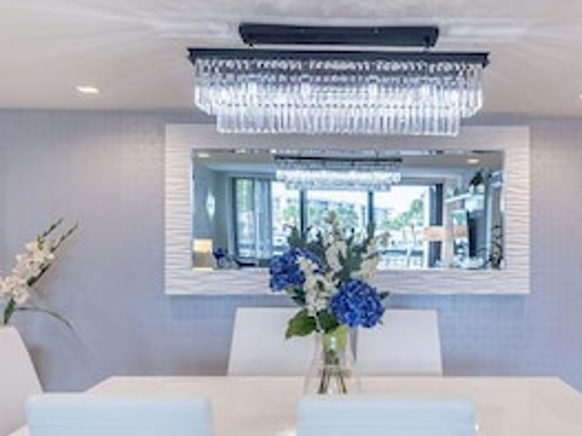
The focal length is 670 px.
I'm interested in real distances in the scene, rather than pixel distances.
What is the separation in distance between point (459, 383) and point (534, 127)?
1.89 m

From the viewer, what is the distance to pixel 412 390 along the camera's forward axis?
2.60 meters

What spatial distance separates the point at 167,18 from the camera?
237cm

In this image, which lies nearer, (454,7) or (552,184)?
(454,7)

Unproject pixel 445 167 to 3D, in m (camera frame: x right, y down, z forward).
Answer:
(0.93, -0.30, 3.89)

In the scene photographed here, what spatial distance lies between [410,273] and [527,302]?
74 cm

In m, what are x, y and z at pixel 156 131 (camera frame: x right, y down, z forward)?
(-0.78, -0.51, 4.08)

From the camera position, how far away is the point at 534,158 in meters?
3.93

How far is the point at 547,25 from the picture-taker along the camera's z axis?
7.54 feet

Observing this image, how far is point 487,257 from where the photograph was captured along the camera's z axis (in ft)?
12.7

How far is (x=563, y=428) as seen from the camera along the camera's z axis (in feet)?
6.76

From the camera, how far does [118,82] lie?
3345 millimetres

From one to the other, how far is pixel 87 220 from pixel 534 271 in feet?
8.80

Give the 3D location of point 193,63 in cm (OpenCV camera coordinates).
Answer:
(-38, -62, 277)

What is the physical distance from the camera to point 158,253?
13.3ft

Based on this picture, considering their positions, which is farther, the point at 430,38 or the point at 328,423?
the point at 430,38

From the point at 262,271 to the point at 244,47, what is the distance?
1.66 metres

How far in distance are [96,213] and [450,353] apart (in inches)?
89.1

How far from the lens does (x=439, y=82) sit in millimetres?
2526

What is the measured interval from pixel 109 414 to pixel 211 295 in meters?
2.49

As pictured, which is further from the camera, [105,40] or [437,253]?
[437,253]

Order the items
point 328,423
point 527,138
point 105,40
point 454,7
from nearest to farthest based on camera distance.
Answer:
1. point 328,423
2. point 454,7
3. point 105,40
4. point 527,138

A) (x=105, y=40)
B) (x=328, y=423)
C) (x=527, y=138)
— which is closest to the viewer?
(x=328, y=423)
